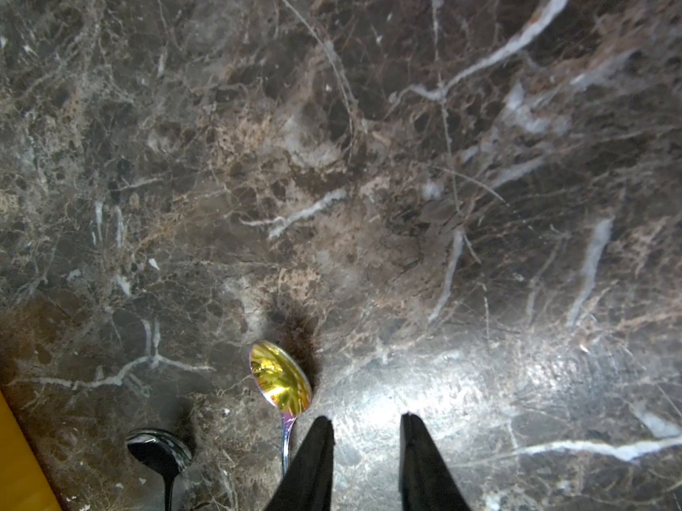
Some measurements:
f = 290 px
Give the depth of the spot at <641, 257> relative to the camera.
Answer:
10.1 centimeters, roughly.
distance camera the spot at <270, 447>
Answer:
17.9 centimeters.
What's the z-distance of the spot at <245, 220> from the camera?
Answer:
Looks like 15.9 centimeters.
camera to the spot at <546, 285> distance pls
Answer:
11.4 centimeters, roughly.
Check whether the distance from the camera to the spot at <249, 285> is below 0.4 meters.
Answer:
Yes.
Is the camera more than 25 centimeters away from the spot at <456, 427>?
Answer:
No.
